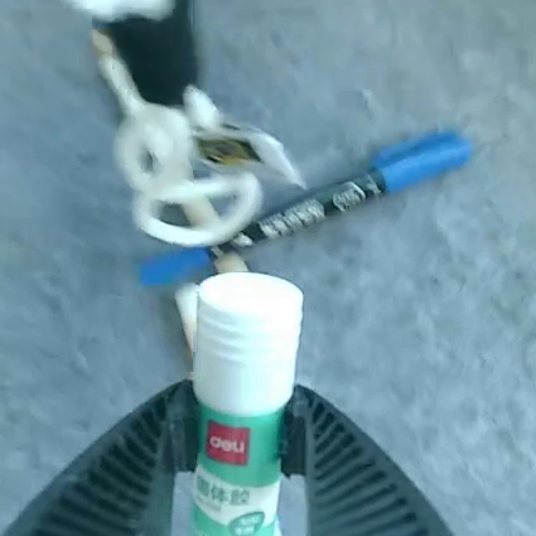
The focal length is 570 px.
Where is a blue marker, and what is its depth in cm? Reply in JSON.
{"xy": [319, 207], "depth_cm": 23.4}
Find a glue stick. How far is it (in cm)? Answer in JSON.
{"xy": [247, 348], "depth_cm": 10.9}
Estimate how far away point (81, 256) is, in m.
0.239
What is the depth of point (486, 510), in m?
0.225
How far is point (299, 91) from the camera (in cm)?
24.3
